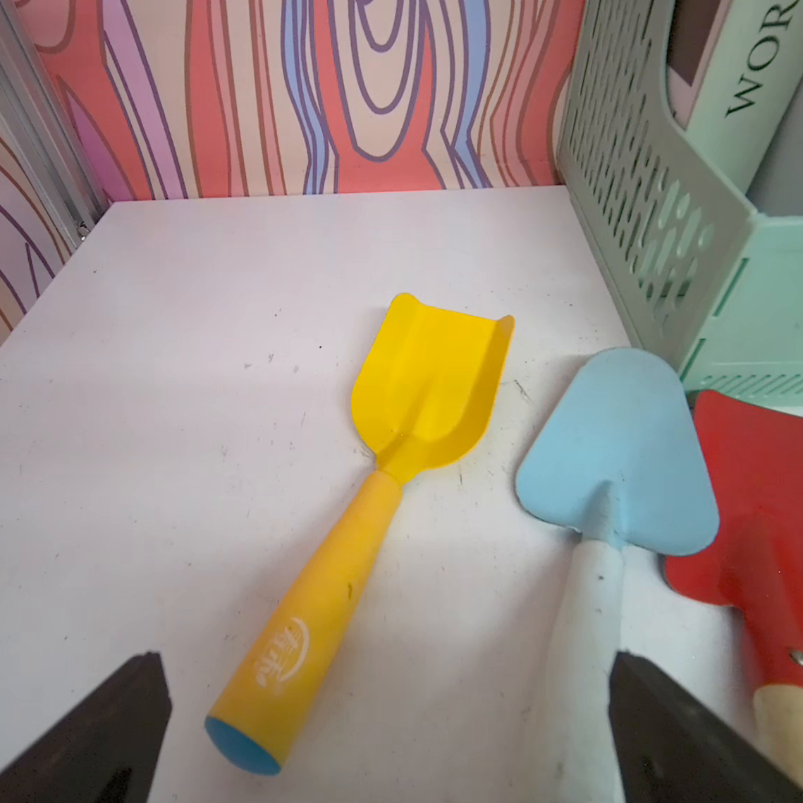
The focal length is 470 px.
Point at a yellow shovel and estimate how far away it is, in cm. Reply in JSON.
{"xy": [425, 389], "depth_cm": 23.5}
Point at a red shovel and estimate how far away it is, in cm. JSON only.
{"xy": [792, 562], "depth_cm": 17.7}
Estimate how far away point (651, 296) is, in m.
0.24
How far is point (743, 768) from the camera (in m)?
0.07
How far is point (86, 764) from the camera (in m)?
0.07
